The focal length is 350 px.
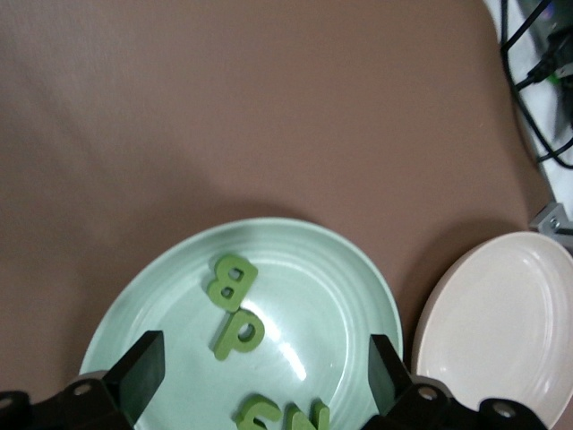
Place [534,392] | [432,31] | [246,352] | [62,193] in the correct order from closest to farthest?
[62,193] < [246,352] < [432,31] < [534,392]

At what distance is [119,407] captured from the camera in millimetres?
112

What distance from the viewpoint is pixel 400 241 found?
0.872ft

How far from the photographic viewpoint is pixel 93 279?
190 mm

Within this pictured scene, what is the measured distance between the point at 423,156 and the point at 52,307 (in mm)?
264

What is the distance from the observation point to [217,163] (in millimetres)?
210

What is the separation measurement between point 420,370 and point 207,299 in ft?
0.555

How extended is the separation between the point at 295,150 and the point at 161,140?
0.083m

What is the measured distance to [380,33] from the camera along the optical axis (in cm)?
24.6

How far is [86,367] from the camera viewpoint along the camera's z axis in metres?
0.167

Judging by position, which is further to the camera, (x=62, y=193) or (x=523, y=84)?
(x=523, y=84)

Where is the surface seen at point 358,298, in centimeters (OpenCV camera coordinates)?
(4.8, 5.5, 23.9)

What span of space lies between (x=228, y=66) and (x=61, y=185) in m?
0.115

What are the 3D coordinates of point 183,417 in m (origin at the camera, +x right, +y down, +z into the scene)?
(-0.064, 0.120, 0.208)

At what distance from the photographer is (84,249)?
187 millimetres

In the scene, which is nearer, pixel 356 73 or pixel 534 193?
pixel 356 73

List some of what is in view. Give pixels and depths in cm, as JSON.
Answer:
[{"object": "plate", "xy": [170, 296], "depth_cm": 19.8}]

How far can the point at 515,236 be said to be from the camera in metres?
0.280
